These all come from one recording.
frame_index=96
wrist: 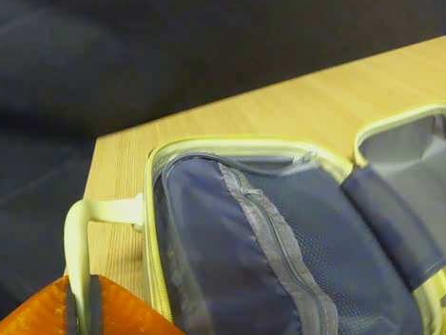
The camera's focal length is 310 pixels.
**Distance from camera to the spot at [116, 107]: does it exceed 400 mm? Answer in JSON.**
{"answer": true}

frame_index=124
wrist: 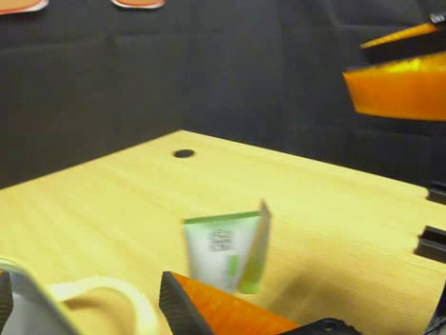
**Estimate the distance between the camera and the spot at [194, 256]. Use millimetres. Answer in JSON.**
{"answer_mm": 236}

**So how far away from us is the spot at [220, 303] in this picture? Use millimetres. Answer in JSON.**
{"answer_mm": 116}

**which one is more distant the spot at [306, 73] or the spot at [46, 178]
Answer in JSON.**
{"answer": "spot at [306, 73]"}

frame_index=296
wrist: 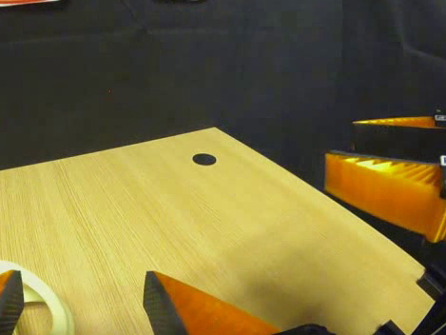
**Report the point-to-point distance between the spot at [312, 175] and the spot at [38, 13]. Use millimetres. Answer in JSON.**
{"answer_mm": 799}

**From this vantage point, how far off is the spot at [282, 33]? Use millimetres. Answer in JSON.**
{"answer_mm": 647}

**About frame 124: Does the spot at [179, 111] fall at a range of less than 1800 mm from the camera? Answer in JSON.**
{"answer": true}

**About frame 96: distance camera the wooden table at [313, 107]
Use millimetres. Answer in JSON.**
{"answer_mm": 562}

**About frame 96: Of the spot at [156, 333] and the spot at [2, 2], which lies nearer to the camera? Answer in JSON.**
{"answer": "spot at [156, 333]"}

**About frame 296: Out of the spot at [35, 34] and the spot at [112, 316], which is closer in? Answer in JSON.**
{"answer": "spot at [112, 316]"}

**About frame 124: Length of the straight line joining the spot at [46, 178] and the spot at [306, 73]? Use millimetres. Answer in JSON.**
{"answer_mm": 783}

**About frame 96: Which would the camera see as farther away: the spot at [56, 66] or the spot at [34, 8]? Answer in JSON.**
{"answer": "spot at [56, 66]"}

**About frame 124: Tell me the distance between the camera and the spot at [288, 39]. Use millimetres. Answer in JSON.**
{"answer_mm": 808}

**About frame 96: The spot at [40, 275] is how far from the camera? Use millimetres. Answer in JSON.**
{"answer_mm": 559}

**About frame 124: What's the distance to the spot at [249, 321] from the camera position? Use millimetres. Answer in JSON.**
{"answer_mm": 103}

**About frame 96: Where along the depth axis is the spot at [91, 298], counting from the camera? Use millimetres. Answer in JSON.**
{"answer_mm": 108}

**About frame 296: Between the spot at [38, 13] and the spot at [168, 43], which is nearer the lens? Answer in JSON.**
{"answer": "spot at [38, 13]"}

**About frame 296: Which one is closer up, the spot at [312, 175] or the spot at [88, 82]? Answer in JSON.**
{"answer": "spot at [88, 82]"}

